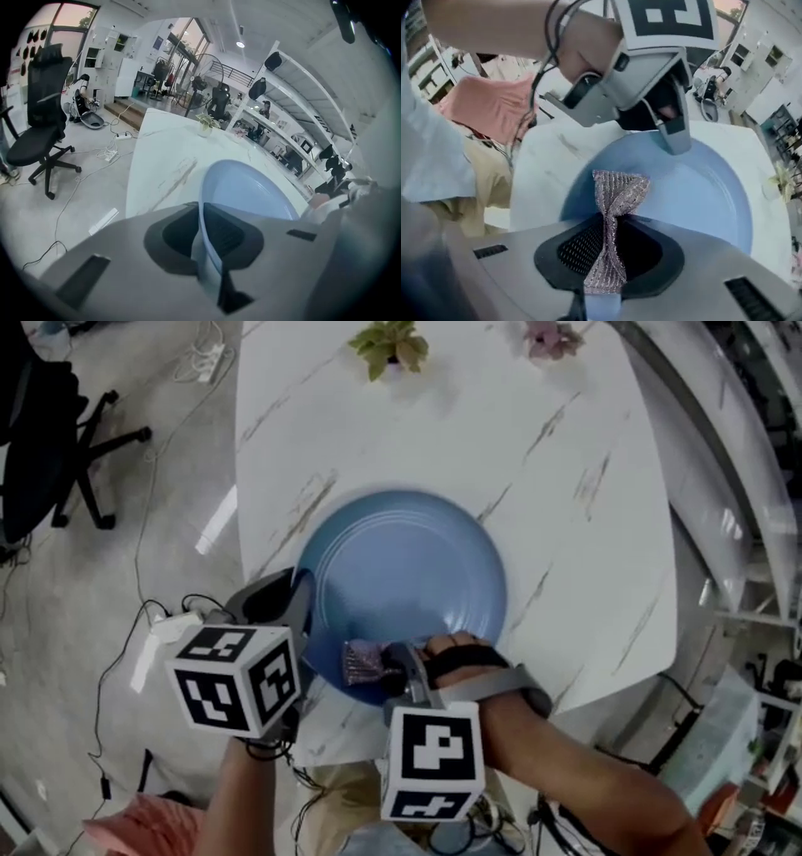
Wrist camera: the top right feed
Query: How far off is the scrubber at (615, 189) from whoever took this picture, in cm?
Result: Around 11.1 centimetres.
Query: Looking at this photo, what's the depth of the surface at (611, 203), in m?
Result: Around 0.105 metres.
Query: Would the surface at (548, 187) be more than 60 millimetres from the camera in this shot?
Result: Yes.
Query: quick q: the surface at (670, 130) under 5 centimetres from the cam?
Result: No.
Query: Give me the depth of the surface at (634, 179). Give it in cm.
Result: Around 11.1 centimetres.
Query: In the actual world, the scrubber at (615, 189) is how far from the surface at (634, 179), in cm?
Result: Around 2.2 centimetres.
